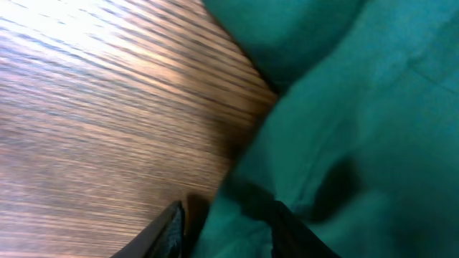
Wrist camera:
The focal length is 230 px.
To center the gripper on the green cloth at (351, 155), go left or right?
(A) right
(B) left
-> (A) right
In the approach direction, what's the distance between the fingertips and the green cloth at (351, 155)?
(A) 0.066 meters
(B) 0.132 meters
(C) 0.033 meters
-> (C) 0.033 meters
